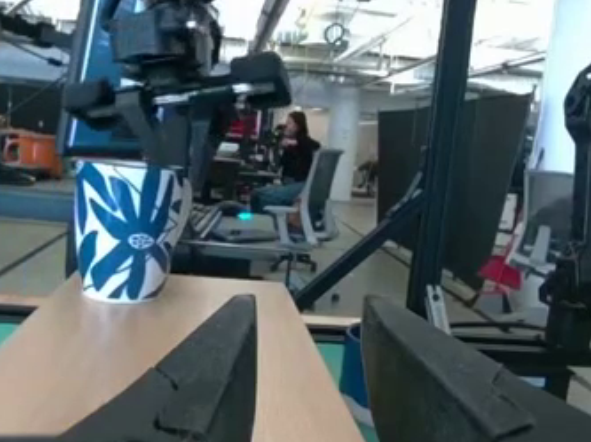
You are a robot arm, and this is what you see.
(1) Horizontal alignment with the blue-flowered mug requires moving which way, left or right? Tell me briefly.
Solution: Left, judging by the image.
